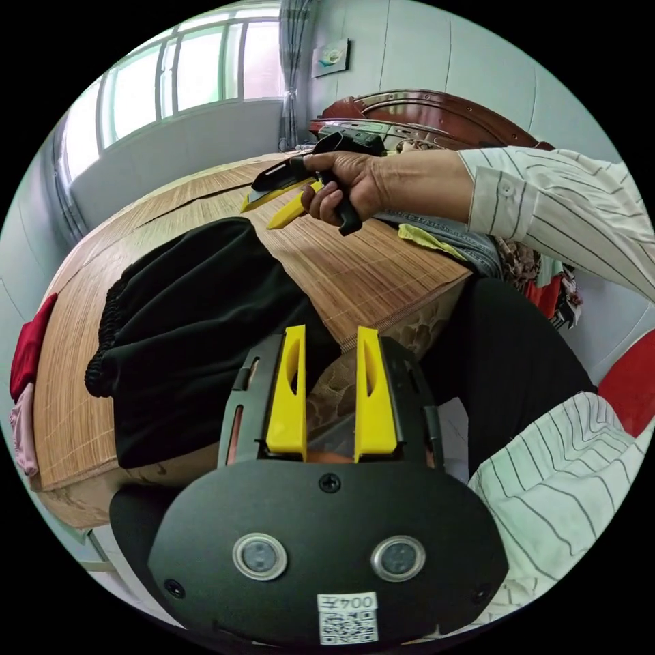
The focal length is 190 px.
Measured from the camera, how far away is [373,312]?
0.30m

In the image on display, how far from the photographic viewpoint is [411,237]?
1.410ft

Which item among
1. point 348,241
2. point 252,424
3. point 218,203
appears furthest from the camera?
point 218,203

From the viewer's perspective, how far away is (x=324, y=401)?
27.5 centimetres

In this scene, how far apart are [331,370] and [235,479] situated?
21.9 centimetres

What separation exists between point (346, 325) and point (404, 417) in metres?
0.22

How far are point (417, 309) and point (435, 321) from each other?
9.7cm

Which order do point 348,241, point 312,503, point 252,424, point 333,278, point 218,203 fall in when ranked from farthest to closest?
1. point 218,203
2. point 348,241
3. point 333,278
4. point 252,424
5. point 312,503

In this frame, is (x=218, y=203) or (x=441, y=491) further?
(x=218, y=203)

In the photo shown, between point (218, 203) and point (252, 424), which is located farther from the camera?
point (218, 203)

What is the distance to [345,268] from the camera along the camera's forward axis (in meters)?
0.36

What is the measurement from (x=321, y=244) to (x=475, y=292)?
385 mm

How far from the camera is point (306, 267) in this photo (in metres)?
0.35

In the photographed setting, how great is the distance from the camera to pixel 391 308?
12.27 inches

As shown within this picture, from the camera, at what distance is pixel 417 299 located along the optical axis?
13.03 inches

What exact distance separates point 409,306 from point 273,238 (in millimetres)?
337

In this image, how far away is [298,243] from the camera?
40.1 cm

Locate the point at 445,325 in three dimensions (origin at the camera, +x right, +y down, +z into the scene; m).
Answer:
(0.293, -0.020, 0.431)

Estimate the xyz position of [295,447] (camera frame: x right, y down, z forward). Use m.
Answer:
(-0.012, 0.040, 0.061)

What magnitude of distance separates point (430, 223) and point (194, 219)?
2.451 feet

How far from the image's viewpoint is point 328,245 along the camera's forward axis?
15.81 inches

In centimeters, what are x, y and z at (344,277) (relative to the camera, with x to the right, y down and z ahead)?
(3.0, -10.3, 34.4)
